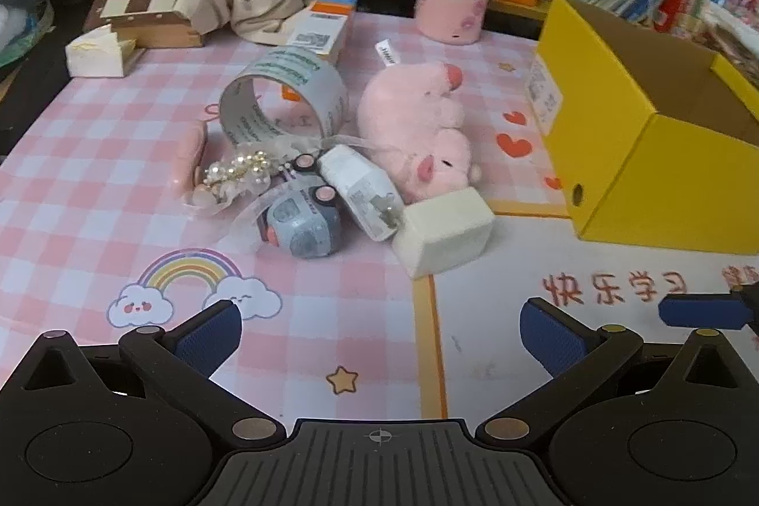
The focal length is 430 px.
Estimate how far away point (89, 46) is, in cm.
35.9
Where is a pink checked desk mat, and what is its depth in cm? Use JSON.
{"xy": [93, 205], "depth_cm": 26.6}
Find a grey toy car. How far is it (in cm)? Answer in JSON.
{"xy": [303, 225], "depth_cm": 23.7}
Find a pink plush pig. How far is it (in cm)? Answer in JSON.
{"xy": [416, 130], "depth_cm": 27.6}
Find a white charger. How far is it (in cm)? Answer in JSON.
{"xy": [361, 190], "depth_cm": 24.0}
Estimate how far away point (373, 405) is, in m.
0.204
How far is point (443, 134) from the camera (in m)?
0.280
